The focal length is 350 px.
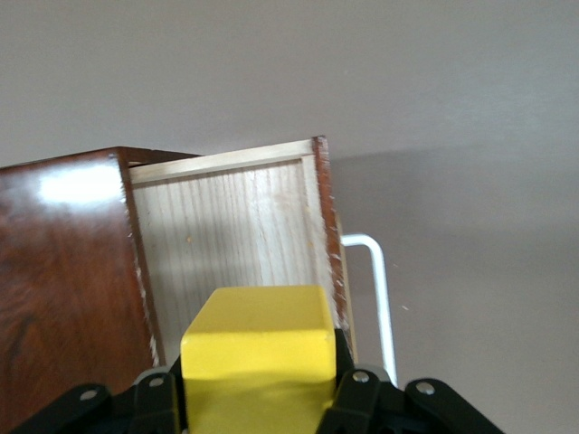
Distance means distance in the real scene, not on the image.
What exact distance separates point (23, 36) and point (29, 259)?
371mm

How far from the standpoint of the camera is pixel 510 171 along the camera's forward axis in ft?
1.285

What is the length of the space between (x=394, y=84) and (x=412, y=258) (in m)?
0.204

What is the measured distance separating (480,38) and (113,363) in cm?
47.3

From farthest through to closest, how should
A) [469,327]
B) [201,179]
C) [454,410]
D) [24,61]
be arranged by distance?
[24,61] > [469,327] > [201,179] > [454,410]

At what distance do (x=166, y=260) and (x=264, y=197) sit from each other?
110mm

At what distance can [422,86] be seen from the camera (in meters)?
0.395

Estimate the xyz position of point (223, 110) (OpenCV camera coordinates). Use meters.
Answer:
(-0.085, -0.133, 0.430)

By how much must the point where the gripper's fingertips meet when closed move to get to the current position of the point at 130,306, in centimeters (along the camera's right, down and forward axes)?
(-10.6, 0.4, 8.8)

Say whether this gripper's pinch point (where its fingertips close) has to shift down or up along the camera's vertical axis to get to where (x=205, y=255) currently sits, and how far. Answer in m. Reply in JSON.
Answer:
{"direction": "up", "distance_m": 0.026}

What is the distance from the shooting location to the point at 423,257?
0.419 meters

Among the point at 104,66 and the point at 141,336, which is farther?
the point at 104,66

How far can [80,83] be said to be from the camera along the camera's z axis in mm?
452

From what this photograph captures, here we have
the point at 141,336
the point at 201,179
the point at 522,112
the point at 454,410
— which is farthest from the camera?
the point at 522,112

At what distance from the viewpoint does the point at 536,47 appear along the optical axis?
372 mm

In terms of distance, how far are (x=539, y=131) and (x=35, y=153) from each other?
628 millimetres

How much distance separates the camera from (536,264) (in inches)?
15.73

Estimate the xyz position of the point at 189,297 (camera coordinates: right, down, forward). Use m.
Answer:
(-0.095, 0.073, 0.326)

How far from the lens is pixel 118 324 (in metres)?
0.254

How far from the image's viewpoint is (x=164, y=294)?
0.329 meters

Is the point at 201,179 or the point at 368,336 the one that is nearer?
the point at 201,179

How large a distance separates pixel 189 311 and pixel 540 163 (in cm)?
40.5

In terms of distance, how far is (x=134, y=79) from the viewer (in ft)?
1.447

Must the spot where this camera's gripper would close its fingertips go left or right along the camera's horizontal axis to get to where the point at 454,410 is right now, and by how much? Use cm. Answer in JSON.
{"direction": "right", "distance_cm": 5.6}

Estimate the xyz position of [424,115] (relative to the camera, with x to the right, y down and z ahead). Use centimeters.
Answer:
(15.2, -11.8, 39.8)

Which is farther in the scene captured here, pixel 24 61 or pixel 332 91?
pixel 24 61

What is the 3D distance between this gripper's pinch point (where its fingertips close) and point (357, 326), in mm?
304
